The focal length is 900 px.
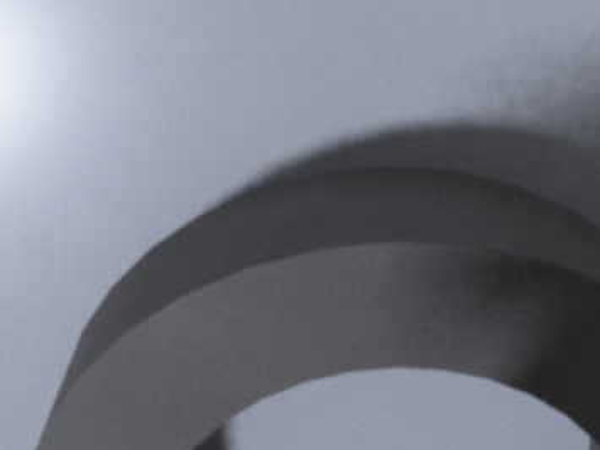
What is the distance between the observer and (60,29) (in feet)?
0.419

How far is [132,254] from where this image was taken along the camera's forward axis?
145 millimetres

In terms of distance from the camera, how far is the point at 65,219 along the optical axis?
142mm

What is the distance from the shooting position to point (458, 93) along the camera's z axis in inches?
5.19

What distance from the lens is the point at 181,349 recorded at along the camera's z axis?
0.124 meters

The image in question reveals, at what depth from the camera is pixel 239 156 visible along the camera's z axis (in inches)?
5.38
